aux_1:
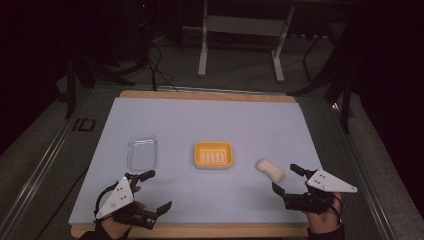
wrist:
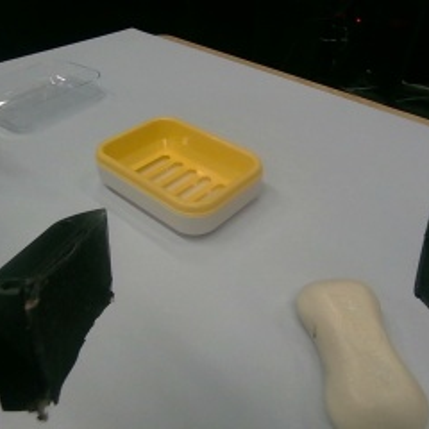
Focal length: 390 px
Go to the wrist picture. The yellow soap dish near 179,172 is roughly 135 millimeters across.
